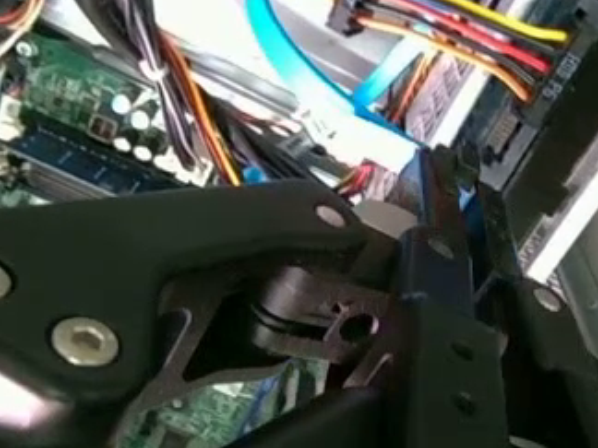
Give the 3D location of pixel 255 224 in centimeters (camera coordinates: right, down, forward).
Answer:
(-0.6, 0.0, 10.2)

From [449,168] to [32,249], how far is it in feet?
0.297

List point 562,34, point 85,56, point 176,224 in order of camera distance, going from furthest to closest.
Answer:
point 85,56 > point 562,34 > point 176,224

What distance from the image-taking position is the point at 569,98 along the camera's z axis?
0.164 m

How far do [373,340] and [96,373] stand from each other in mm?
45

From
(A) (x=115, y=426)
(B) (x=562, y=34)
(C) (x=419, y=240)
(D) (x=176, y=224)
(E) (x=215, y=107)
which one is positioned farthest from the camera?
(E) (x=215, y=107)

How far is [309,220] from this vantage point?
109mm

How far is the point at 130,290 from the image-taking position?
3.18 inches

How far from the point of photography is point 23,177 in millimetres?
336

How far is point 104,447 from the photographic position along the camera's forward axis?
0.239 ft

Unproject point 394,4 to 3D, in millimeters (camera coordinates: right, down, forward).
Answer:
(21, -48, 161)

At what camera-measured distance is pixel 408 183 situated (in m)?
0.148

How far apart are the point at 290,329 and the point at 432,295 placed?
0.022 meters

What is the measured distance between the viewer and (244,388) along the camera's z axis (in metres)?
0.386

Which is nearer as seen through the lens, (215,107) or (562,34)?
(562,34)

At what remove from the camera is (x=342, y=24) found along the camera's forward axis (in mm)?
165

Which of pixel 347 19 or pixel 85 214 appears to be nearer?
pixel 85 214

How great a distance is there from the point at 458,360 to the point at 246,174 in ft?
0.673

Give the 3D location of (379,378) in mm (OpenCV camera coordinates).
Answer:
(10, 20, 93)

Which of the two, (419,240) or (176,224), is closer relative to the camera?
(176,224)

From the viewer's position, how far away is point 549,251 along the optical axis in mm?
179

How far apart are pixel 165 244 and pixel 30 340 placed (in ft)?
0.078
